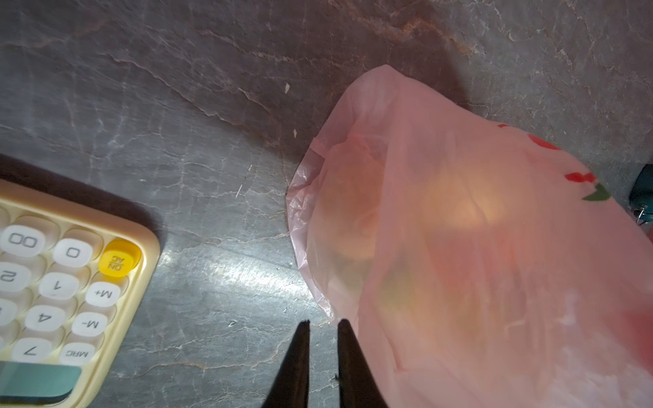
Could you estimate how far the spot at (305, 169) is from the camera?
18.3 cm
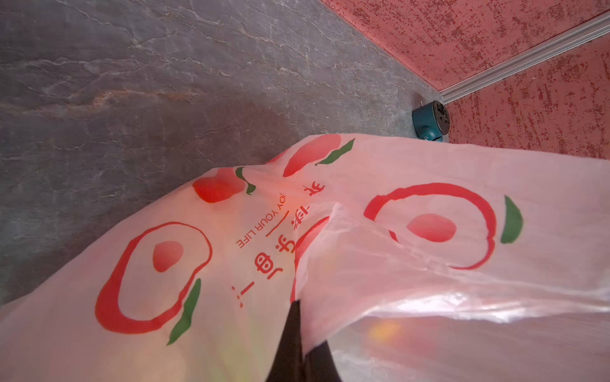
Could you estimate how far the spot at (544, 155) is from the camera?
9.1 cm
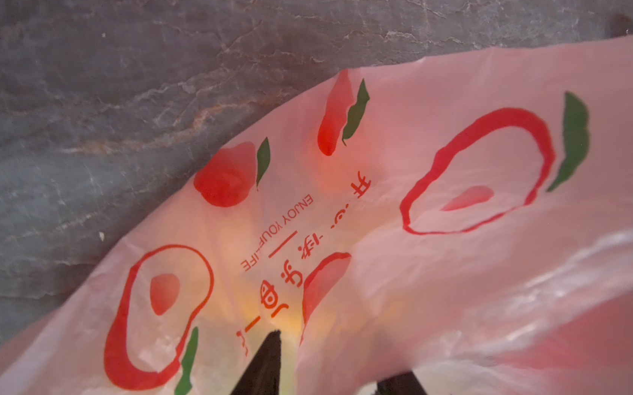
Could you estimate how far the spot at (92, 191) is from the camera?
20.6 cm
